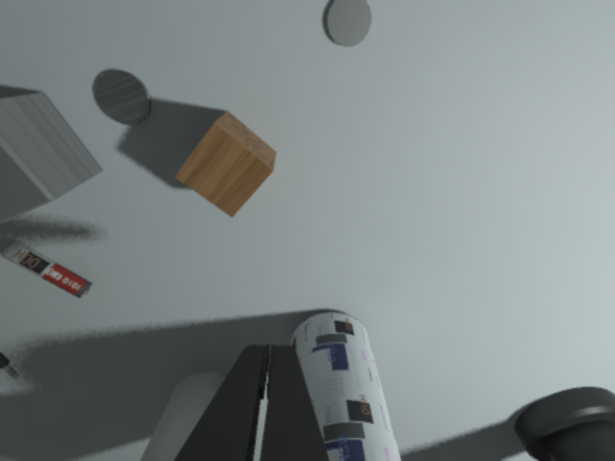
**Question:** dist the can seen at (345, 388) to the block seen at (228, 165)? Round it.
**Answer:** 0.12 m

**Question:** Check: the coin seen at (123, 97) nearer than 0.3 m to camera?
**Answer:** Yes

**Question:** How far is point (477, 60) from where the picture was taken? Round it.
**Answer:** 0.14 m

